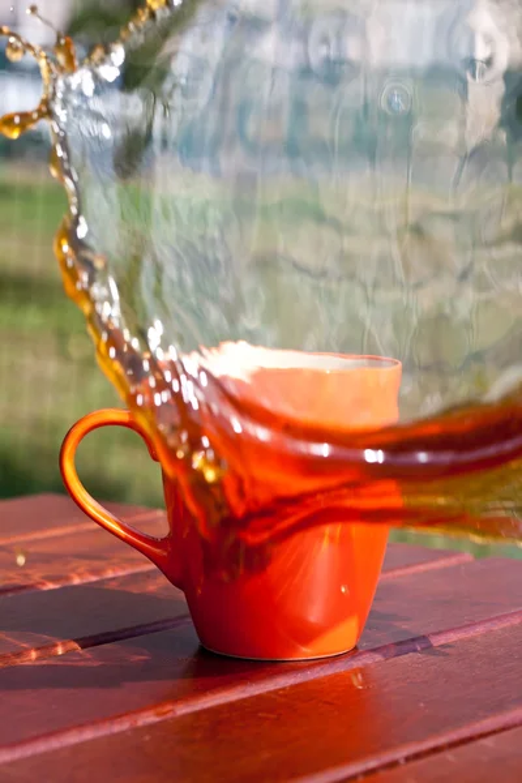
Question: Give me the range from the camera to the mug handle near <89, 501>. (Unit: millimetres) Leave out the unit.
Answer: 643

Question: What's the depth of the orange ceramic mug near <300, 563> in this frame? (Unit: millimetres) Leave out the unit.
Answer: 608

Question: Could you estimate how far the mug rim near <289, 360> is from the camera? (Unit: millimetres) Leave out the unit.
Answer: 621

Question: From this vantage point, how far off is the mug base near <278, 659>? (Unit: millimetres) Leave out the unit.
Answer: 612

